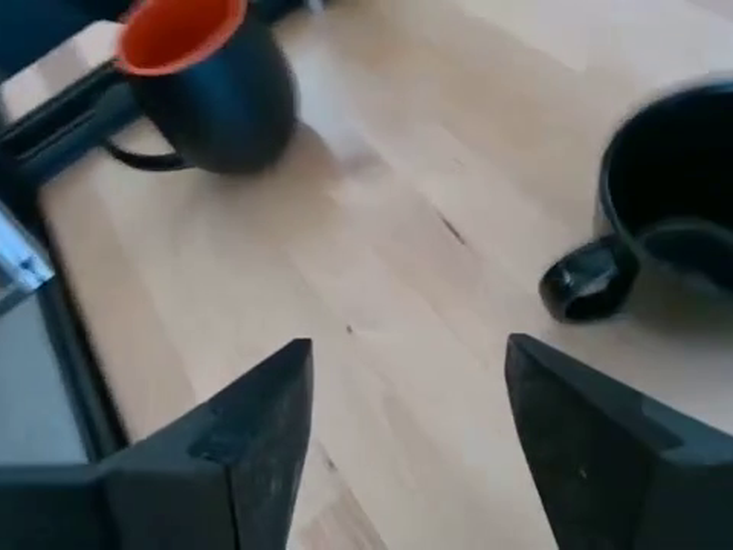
Let me know whether the handle seen at column 585, row 284 exceeds 2 centimeters in width. Answer: Yes
Given the black mug seen at column 727, row 214 and the handle seen at column 585, row 284, return the one farther from the camera. Answer: The black mug
